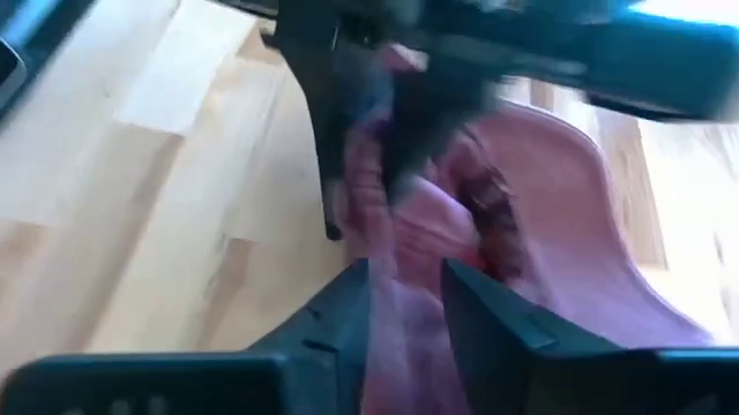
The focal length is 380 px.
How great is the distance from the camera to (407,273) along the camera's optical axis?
0.156 m

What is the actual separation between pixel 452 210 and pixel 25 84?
0.249 m

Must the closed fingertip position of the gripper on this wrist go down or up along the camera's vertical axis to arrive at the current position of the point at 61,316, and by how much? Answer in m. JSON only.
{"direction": "down", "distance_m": 0.031}

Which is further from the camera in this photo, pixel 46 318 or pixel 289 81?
pixel 289 81

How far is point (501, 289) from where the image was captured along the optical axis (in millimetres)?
83

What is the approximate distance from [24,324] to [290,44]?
17.5cm

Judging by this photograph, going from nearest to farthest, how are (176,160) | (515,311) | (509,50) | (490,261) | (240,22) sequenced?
(515,311)
(509,50)
(490,261)
(176,160)
(240,22)

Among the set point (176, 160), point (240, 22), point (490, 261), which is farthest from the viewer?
point (240, 22)

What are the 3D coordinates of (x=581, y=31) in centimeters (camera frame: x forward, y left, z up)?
(9.5, -5.2, 4.5)

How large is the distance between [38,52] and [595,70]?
29.7 cm

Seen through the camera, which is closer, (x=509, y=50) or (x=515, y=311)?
(x=515, y=311)

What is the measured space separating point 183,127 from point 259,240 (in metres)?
0.086

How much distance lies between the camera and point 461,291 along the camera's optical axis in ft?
0.286

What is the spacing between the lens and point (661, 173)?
261 mm

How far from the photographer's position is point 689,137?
281 mm

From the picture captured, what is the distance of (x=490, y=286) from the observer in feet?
0.279

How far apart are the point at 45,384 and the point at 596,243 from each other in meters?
0.198

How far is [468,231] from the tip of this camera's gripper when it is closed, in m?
0.066

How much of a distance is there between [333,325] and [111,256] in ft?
0.561

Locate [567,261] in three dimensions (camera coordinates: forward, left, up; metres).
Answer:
(0.174, -0.090, -0.024)

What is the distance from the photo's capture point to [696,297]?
8.69 inches

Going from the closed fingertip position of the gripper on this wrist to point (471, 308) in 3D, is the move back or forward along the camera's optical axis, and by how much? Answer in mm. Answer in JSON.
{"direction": "back", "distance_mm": 28}

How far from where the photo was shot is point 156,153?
211mm

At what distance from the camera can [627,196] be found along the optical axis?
24.7 cm

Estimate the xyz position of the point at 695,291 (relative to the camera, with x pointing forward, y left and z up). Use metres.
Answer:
(0.223, -0.192, -0.049)

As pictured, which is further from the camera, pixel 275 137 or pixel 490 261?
pixel 275 137

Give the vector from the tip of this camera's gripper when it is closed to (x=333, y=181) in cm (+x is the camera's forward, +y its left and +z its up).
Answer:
(2.8, 2.6, 2.9)
